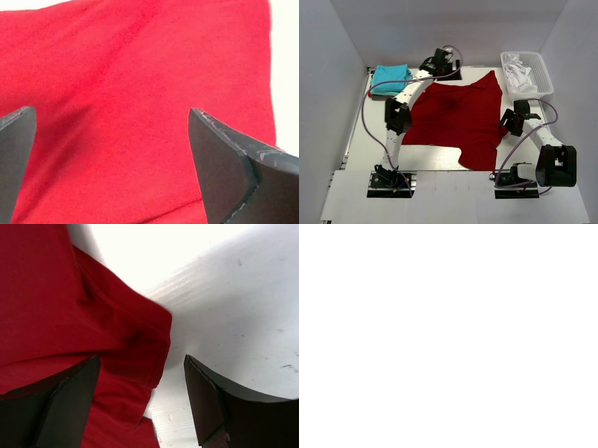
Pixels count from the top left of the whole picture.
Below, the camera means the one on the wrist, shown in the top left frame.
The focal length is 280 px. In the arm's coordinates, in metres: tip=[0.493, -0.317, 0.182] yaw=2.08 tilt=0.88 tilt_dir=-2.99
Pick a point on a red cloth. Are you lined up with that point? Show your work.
Red cloth: pixel (112, 52)
Going straight down, the gripper lands at: (58, 86)
Offset right in the image ≈ 0.062 m
Offset up in the image ≈ 0.037 m
Image right, in the arm's axes = (cos(yaw), sin(yaw)) = (cos(2.08), sin(2.08)) = (-0.487, 0.873)
Image up, in the arm's axes = (-sin(yaw), cos(yaw)) = (-0.873, -0.487)
Move = offset right × image right + offset up × image up = 0.062 × (-0.487, 0.873) + 0.037 × (-0.873, -0.487) = (-0.062, 0.036) m
Goal = tip + move = (0.493, -0.317) + (-0.062, 0.036) = (0.431, -0.281) m
Length of the move = √((-0.062)² + 0.036²) = 0.072 m
Lined up (within 0.02 m)? 0.072 ≥ 0.02, so no
